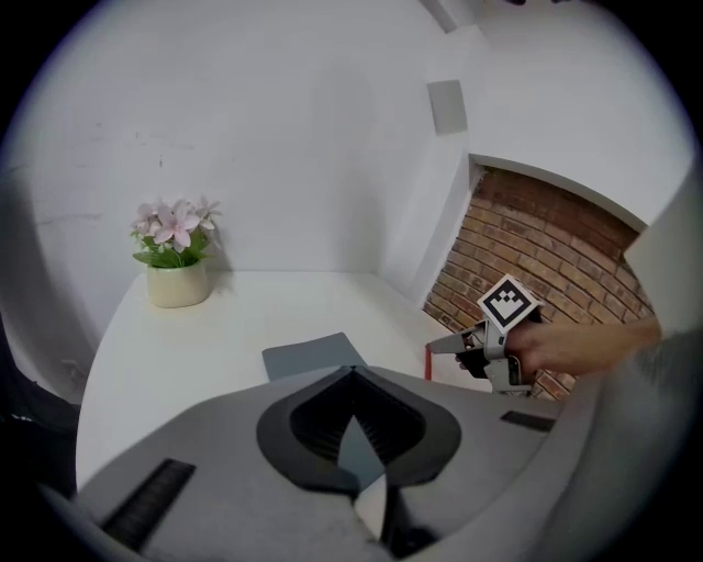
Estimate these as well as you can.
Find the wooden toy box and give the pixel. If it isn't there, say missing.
missing

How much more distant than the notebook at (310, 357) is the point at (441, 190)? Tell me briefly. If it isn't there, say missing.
356 mm.

